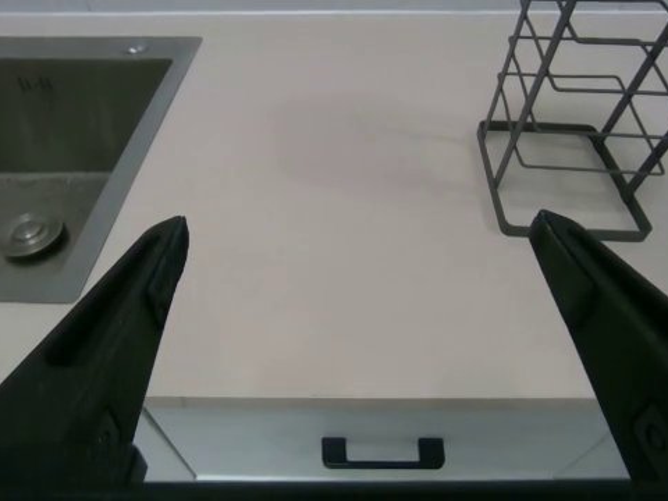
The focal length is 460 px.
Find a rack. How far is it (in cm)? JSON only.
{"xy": [579, 84], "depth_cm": 50.5}
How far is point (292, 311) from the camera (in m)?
0.299
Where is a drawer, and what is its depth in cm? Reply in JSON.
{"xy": [249, 440], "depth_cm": 32.9}
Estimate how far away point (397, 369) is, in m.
0.270
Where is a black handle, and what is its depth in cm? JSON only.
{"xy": [432, 451], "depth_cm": 35.3}
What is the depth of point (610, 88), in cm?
49.8
